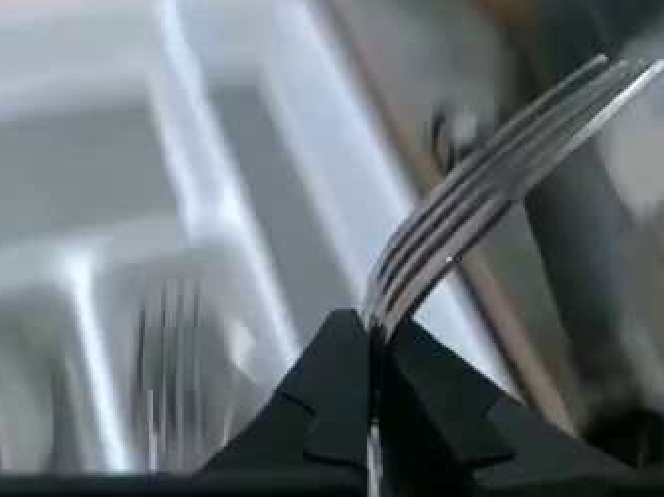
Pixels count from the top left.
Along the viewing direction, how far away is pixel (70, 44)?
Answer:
Pixel (70, 44) sits about 28.2 cm away.
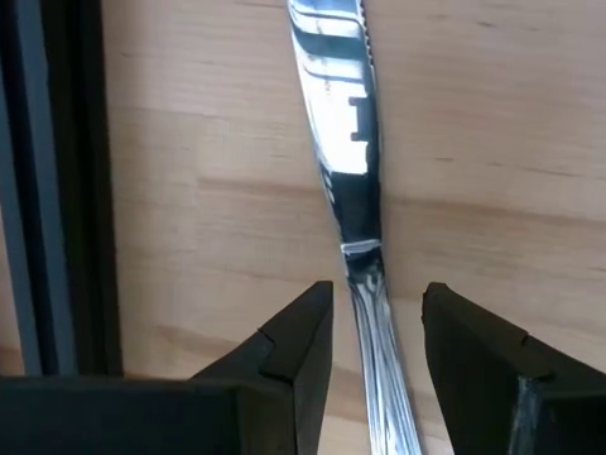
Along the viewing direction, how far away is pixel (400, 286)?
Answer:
Pixel (400, 286) sits about 11.3 cm away.
